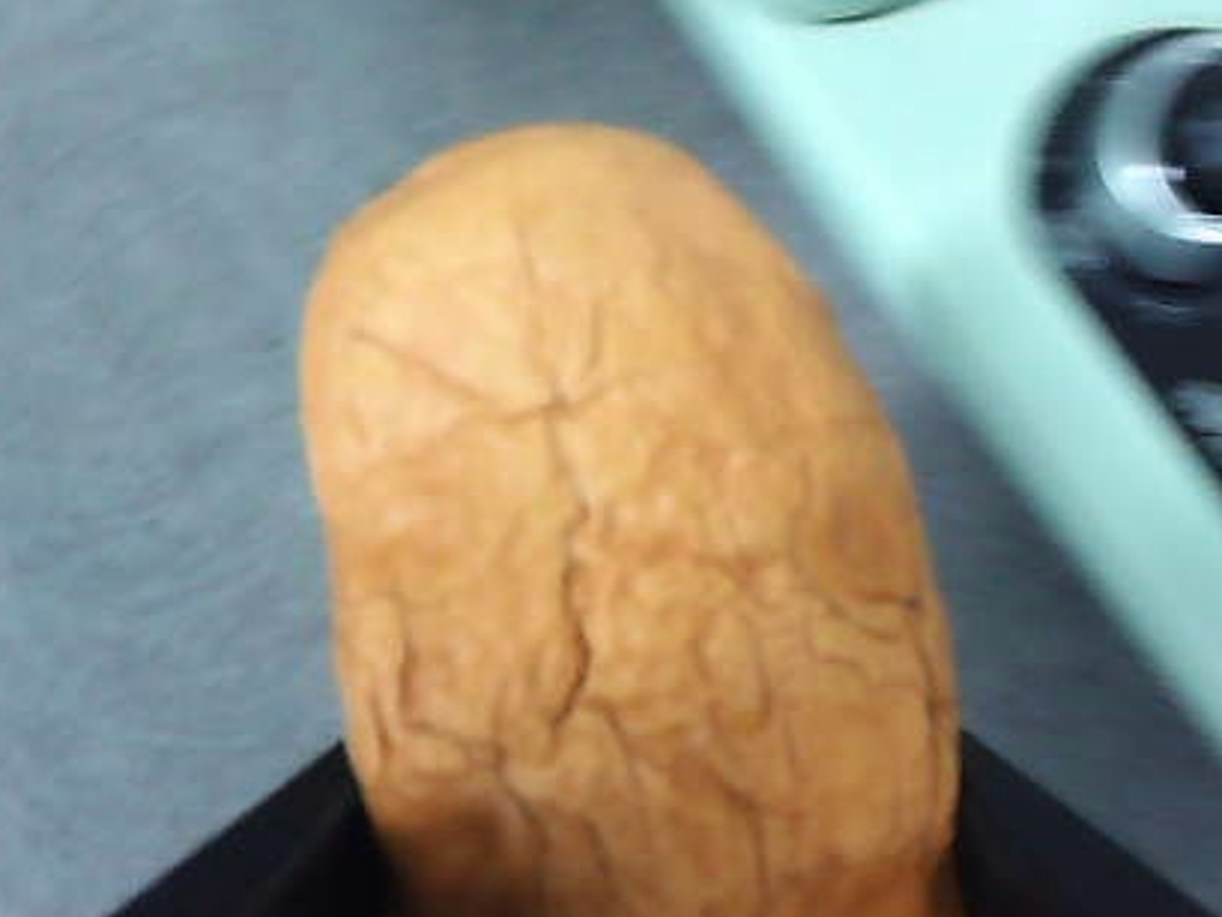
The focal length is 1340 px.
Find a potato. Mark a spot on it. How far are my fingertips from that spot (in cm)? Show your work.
Where the fingertips would meet: at (662, 766), depth ≈ 12.3 cm
Potato: at (643, 664), depth ≈ 9.3 cm
Forward = object depth − fingertip depth = 9.3 − 12.3 = -3.0 cm
Right of the fingertips ≈ -0.2 cm
Down from the fingertips ≈ -1.4 cm
Straight-line distance = √(forward² + right² + down²) = √((-3.0)² + (-0.2)² + (-1.4)²) = 3.3 cm
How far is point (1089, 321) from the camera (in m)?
0.21
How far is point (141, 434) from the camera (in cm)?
27.6
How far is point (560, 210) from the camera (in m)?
0.10
